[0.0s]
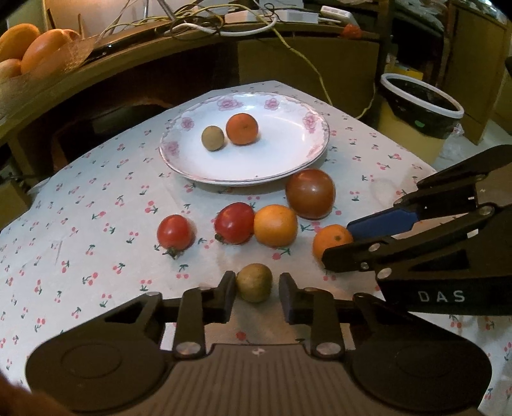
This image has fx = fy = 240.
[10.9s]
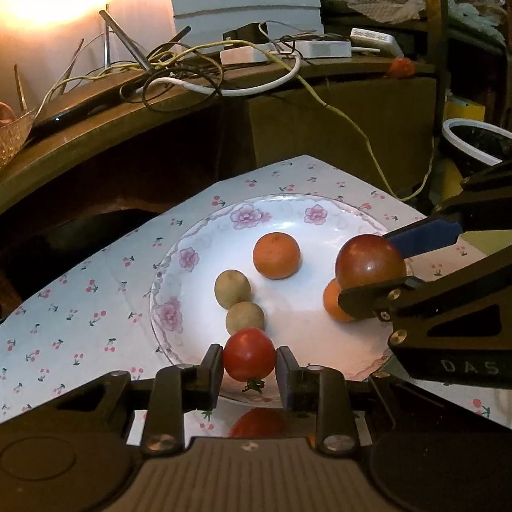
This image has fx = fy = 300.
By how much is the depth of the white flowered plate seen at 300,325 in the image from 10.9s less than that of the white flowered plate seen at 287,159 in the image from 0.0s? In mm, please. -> 36
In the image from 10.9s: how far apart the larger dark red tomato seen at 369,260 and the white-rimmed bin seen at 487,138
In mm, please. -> 656
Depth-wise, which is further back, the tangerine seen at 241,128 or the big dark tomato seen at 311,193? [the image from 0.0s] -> tangerine
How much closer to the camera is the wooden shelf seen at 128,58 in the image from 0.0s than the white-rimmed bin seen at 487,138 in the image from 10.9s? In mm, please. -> 234
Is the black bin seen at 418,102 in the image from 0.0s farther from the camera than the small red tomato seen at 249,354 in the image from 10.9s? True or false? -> True
